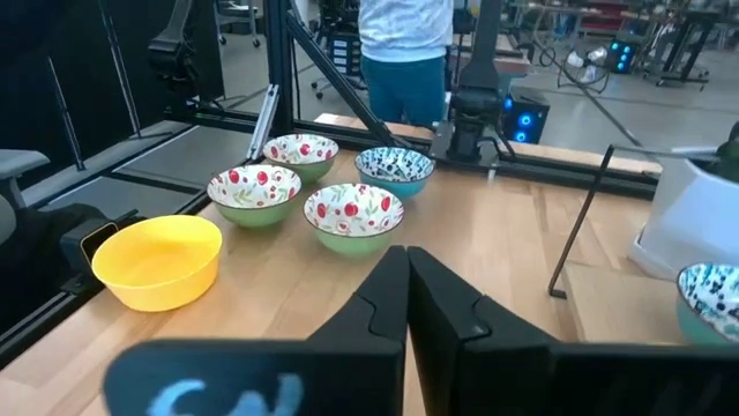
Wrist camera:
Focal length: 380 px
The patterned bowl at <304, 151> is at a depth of 668 millimetres.
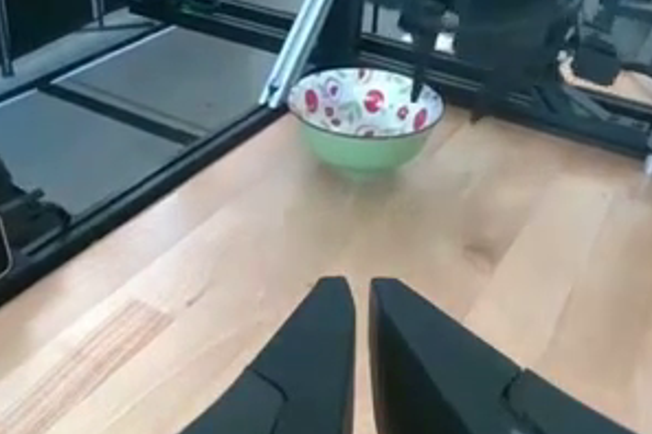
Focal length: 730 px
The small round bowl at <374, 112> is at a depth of 675 millimetres.
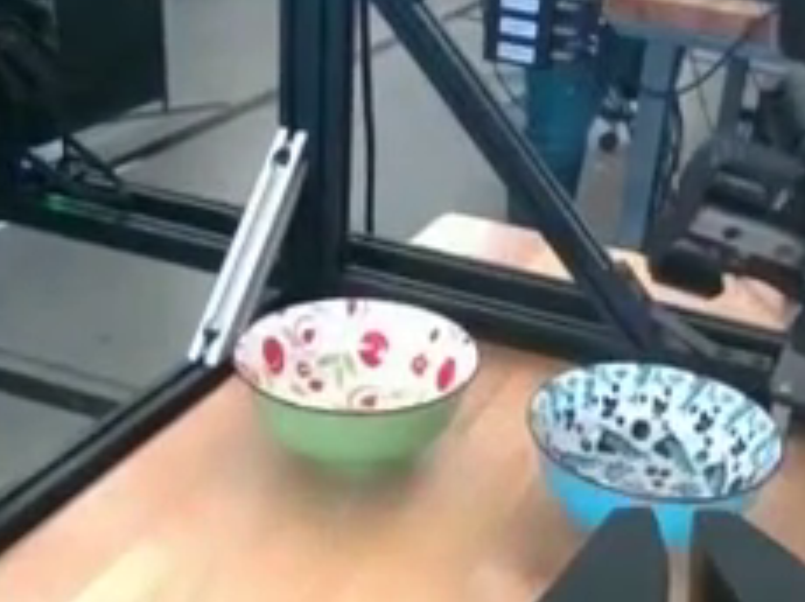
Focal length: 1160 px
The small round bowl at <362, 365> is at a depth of 686 millimetres.
